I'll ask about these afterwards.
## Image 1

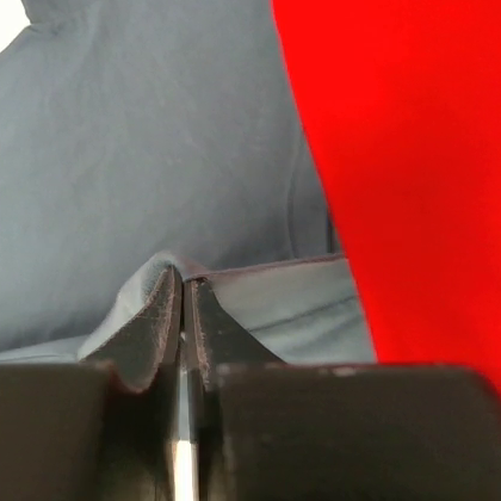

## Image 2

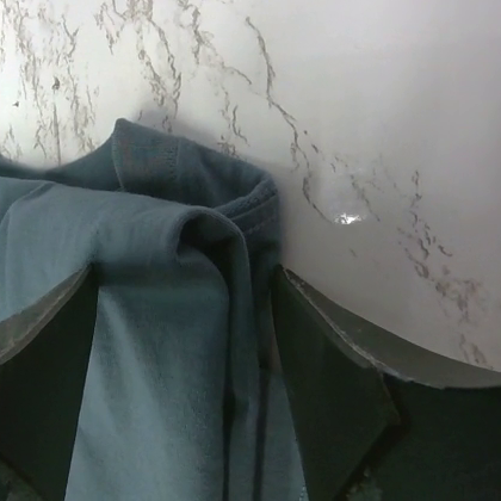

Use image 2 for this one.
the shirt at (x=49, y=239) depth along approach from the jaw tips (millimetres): 29
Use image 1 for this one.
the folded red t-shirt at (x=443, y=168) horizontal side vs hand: right
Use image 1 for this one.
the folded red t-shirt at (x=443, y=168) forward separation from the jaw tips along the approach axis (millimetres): 19
